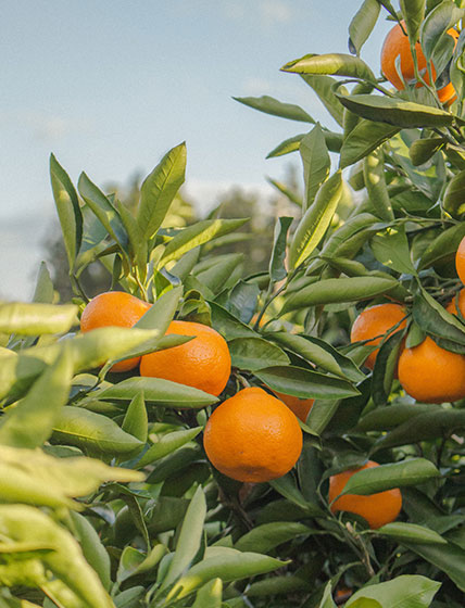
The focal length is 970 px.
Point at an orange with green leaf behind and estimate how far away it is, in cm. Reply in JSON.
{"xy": [253, 437], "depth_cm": 68.0}
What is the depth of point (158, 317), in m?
0.600
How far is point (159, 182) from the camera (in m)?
0.703
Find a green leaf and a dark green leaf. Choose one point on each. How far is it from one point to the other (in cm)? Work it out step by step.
Green leaf: at (156, 393), depth ≈ 60.7 cm
Dark green leaf: at (338, 292), depth ≈ 72.8 cm
Difference across the image ≈ 14.2 cm
Depth difference = 72.8 - 60.7 = 12.1 cm
Total distance = √(difference across the image² + depth difference²) = √(14.2² + 12.1²) = 18.7 cm
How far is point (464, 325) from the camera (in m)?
0.728
